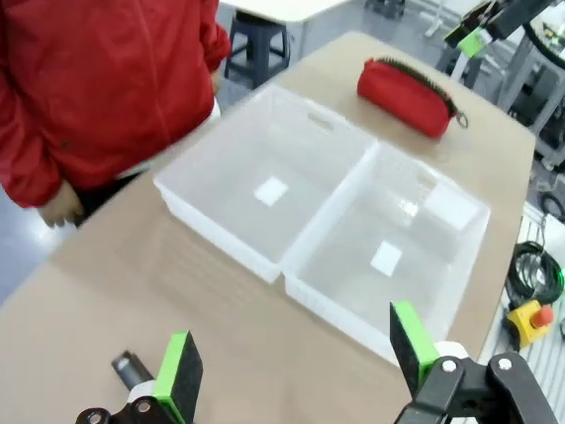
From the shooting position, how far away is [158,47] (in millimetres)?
542

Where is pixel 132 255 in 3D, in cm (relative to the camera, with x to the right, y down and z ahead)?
(-21.5, 6.1, 48.3)

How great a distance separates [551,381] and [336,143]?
2.197 feet

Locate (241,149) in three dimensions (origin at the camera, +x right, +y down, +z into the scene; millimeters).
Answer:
(-70, -109, 616)

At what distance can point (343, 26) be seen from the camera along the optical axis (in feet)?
9.618

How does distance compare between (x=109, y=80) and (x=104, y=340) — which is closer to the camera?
(x=104, y=340)

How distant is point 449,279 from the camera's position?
1.605ft

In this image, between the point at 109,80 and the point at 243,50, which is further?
the point at 243,50

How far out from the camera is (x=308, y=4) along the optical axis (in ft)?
3.411

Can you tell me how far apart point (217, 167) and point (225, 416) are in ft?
1.240

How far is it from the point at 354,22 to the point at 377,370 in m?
3.309

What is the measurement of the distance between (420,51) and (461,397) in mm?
3356

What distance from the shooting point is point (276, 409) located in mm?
386

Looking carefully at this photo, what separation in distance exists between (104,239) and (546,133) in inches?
106.25

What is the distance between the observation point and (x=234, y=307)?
0.457m

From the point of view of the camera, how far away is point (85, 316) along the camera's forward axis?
0.421 metres

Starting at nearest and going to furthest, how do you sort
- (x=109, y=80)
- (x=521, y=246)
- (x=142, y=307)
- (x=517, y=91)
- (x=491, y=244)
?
(x=142, y=307) → (x=109, y=80) → (x=491, y=244) → (x=521, y=246) → (x=517, y=91)

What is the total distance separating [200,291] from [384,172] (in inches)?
13.88

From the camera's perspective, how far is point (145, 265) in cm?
47.5

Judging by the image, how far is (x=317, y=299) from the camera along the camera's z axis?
41.7 cm

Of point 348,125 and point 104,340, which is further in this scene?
point 348,125

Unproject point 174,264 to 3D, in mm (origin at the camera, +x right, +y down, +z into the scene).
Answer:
(-150, 72, 483)

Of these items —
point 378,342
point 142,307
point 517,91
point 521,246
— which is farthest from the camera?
point 517,91
